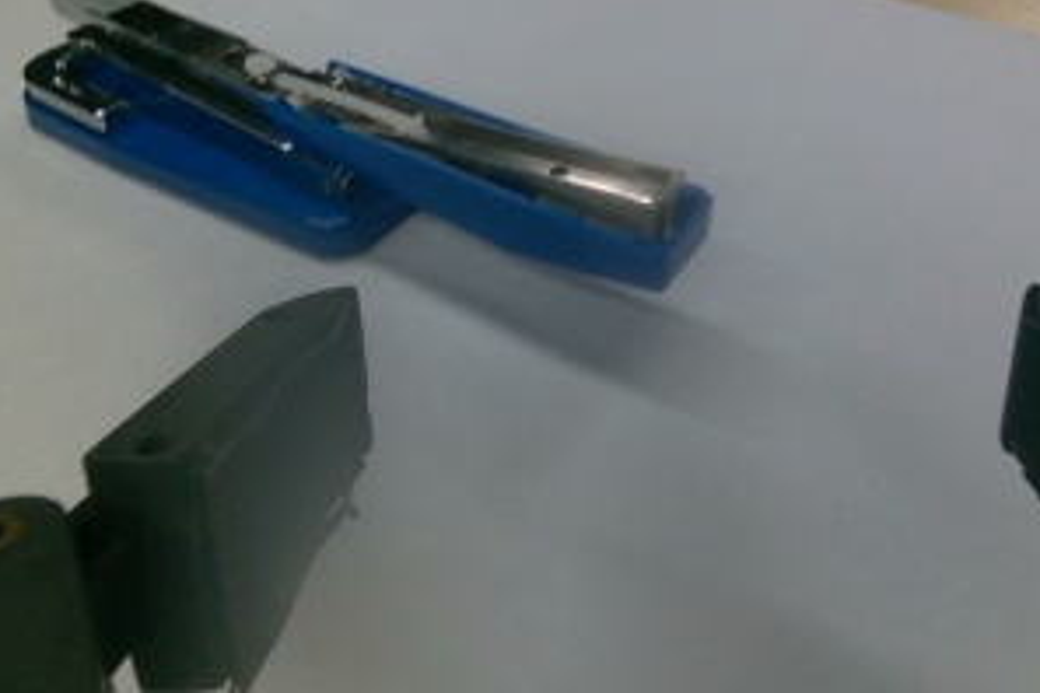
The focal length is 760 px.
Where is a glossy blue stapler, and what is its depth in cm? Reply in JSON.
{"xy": [306, 152], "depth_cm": 19.2}
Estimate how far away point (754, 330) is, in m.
0.18
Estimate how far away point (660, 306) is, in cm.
18.6
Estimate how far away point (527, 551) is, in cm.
14.0
